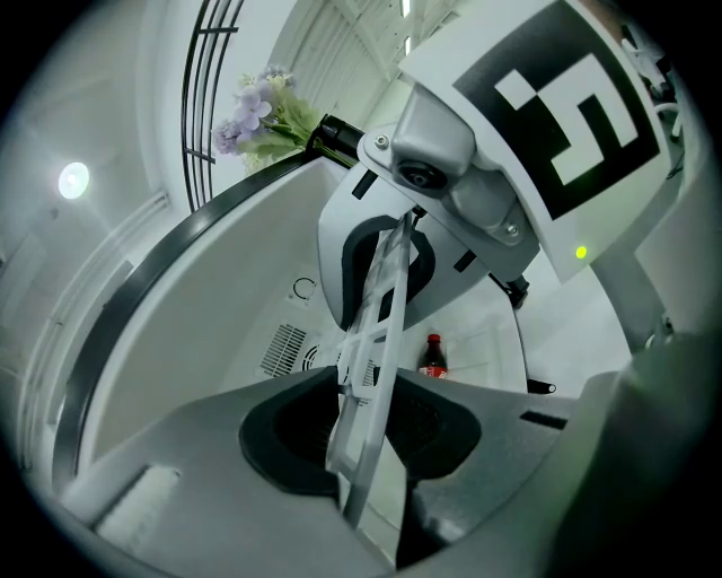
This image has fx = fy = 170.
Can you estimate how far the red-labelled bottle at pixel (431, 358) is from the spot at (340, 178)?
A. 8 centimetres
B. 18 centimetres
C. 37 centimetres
C
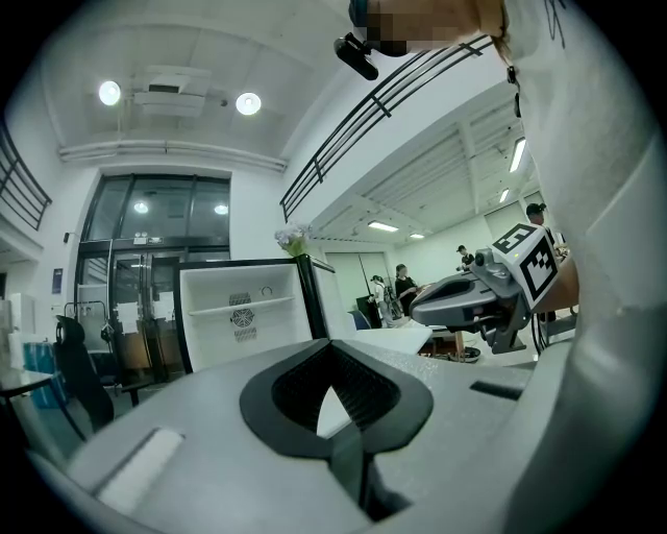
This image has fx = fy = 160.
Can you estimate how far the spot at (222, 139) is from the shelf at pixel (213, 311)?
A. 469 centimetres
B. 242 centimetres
A
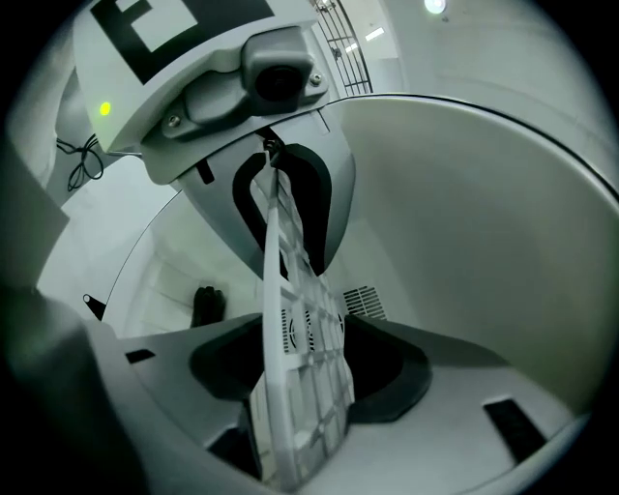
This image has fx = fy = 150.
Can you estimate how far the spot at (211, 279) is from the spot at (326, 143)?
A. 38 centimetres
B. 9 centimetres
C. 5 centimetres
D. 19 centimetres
A
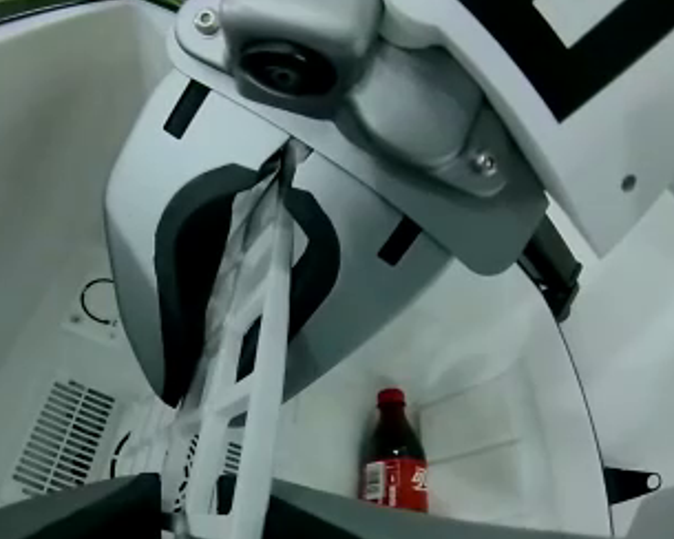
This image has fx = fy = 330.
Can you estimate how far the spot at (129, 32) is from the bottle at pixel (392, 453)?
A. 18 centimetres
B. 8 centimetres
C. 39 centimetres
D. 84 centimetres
C
